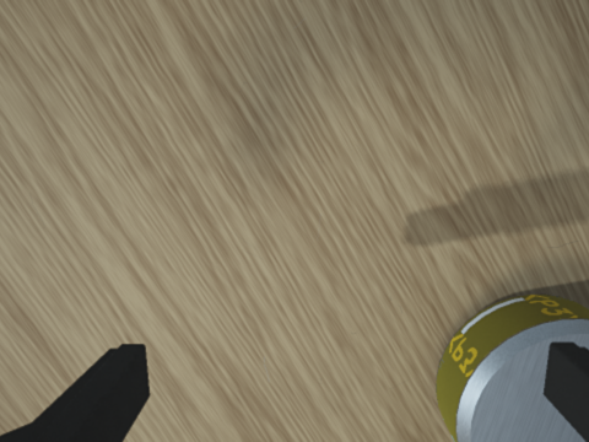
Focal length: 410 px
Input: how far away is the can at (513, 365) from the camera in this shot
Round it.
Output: 15 centimetres
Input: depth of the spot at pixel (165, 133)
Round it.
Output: 17 centimetres
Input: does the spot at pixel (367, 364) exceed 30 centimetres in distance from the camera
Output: No
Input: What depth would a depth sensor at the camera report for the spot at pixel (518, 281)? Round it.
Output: 18 centimetres
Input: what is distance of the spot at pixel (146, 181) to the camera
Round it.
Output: 18 centimetres
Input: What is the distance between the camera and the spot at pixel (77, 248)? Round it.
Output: 19 centimetres
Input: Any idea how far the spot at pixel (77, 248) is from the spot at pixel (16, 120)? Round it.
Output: 6 centimetres
